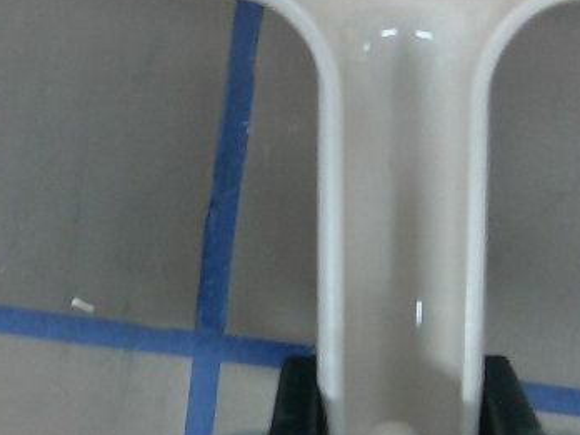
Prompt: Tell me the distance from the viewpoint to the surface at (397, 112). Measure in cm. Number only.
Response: 14.6

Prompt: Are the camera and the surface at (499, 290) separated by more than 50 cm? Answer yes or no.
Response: No

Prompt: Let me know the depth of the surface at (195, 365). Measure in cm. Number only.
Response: 27.2

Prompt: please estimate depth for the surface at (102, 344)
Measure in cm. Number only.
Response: 27.4

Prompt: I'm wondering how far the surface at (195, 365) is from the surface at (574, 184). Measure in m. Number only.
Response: 0.149

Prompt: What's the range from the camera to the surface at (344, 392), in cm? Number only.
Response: 14.2

